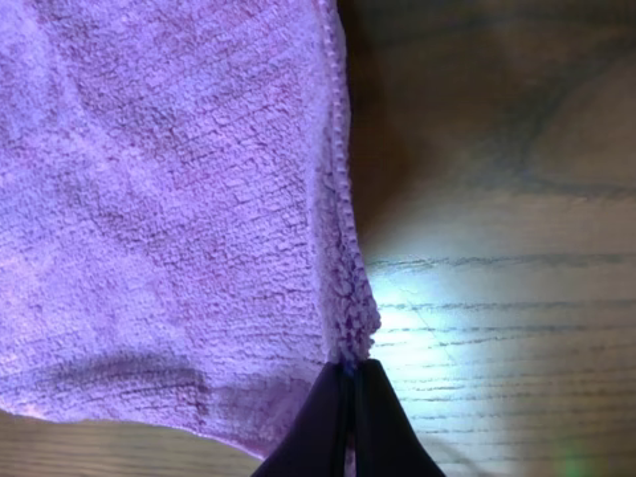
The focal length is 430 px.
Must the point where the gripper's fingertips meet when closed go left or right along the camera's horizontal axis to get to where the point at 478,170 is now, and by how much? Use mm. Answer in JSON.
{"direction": "right", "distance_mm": 48}

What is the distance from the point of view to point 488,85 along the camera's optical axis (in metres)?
0.133

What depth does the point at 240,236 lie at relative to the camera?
17.3 centimetres

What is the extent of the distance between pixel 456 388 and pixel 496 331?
3.1cm

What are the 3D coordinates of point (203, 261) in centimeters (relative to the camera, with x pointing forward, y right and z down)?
(18.2, -4.7, 1.0)

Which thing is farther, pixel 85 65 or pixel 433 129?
pixel 85 65

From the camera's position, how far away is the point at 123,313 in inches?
8.08

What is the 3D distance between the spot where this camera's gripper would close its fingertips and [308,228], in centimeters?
7.9

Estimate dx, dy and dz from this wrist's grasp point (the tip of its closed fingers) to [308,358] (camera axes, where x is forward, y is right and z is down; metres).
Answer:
(0.080, -0.011, 0.014)

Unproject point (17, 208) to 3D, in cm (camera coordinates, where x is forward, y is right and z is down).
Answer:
(20.8, -13.8, -1.4)

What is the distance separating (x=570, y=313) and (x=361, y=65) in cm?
11.5

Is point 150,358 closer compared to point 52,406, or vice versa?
point 150,358

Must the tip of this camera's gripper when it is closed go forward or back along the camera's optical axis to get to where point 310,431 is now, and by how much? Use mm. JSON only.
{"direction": "back", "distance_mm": 32}

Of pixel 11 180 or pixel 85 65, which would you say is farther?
pixel 11 180

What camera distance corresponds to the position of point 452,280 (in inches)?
6.24

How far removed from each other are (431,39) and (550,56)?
0.037 meters

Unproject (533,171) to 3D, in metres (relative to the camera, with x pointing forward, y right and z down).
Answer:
(0.137, 0.071, -0.022)

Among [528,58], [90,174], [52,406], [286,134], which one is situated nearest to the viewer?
[528,58]

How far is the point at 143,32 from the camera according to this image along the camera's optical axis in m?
0.164

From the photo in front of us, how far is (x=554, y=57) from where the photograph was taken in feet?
0.409

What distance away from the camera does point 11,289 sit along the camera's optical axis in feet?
0.744

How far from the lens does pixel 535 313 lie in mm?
152

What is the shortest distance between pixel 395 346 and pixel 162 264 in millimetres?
105

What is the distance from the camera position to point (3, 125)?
0.644 feet

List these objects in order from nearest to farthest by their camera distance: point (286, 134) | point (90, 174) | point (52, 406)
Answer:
point (286, 134), point (90, 174), point (52, 406)

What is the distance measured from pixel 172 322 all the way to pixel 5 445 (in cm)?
19.3

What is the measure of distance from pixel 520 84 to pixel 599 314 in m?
0.085
